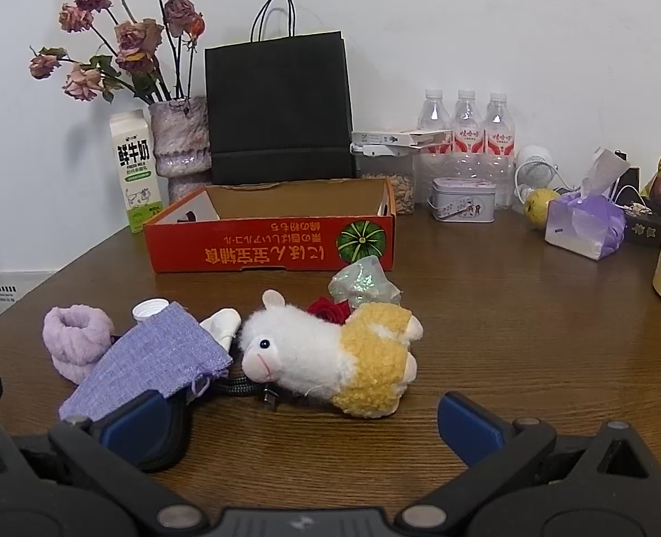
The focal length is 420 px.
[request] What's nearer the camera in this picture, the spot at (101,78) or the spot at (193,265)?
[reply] the spot at (193,265)
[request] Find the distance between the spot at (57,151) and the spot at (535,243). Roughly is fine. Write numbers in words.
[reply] forty-three inches
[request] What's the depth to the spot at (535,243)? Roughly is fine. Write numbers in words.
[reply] twenty-three inches
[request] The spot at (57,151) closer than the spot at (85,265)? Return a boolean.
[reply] false
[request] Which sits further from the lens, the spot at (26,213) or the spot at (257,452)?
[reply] the spot at (26,213)
